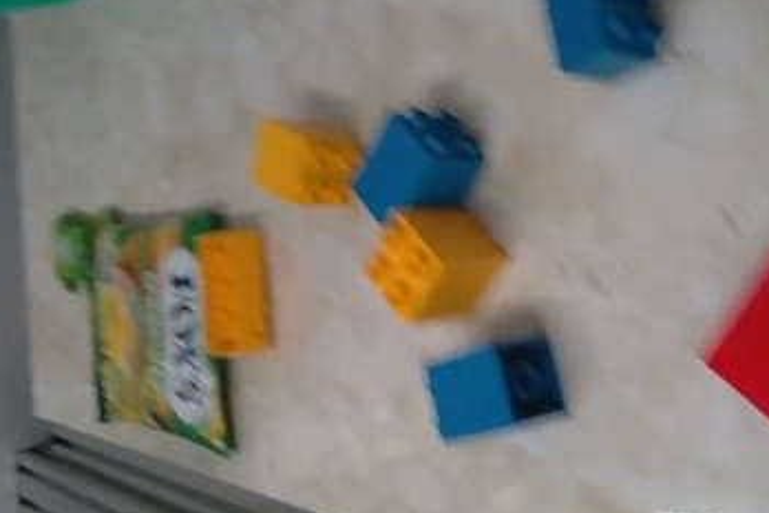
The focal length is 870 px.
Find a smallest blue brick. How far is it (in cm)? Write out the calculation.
Pixel: (606, 32)
Edge pixels: (550, 27), (657, 8)
Span in pixels = sqrt((657 - 550)**2 + (27 - 8)**2) = 109 px
Actual span ~ 3.6 cm
Depth = focal length * actual span / span in pixels = 870 * 3.6 / 109 = 28.7 cm
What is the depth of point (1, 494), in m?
0.781
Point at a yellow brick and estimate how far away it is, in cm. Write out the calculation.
Pixel: (233, 255)
Edge pixels: (228, 230), (241, 355)
Span in pixels = sqrt((241 - 228)**2 + (355 - 230)**2) = 126 px
Actual span ~ 6.5 cm
Depth = focal length * actual span / span in pixels = 870 * 6.5 / 126 = 44.9 cm
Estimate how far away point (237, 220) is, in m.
0.482
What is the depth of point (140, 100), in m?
0.555
